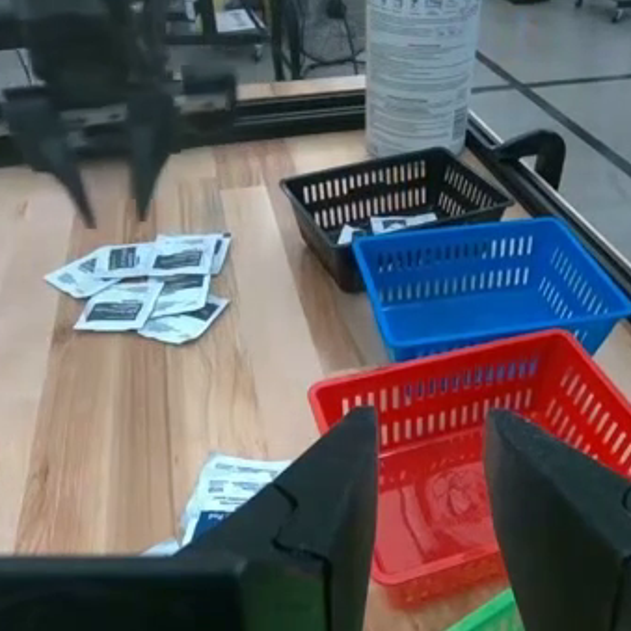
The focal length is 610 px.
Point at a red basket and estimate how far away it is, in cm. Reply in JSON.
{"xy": [533, 375], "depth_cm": 34.9}
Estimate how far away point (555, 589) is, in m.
0.075
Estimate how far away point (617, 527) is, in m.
0.064
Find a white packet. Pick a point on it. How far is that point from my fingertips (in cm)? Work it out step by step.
Where the fingertips would meet: pixel (433, 428), depth ≈ 10.9 cm
White packet: pixel (120, 308), depth ≈ 43.8 cm
Forward = object depth - fingertip depth = 43.8 - 10.9 = 32.9 cm
Right of the fingertips ≈ -19.6 cm
Down from the fingertips ≈ -3.1 cm
Total distance = √(forward² + right² + down²) = √(32.9² + (-19.6)² + (-3.1)²) = 38.4 cm
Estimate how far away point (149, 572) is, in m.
0.035
